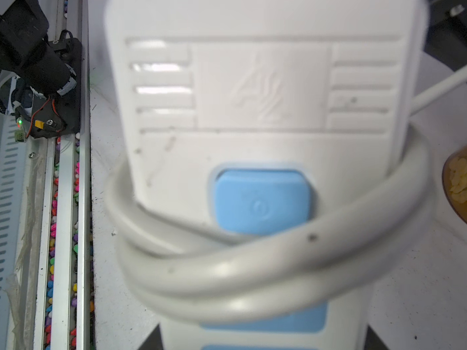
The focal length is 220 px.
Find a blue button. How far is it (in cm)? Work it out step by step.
Position in the image: (261, 199)
Opposite edges: (214, 201), (310, 203)
Span in pixels = √((310 − 214)² + (203 − 201)²) = 96 px
Actual span ≈ 2.2 cm
Depth = focal length × actual span / span in pixels = 220 × 2.2 / 96 = 5.0 cm
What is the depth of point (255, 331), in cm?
6.0
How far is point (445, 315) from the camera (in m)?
0.30
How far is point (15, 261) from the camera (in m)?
0.30
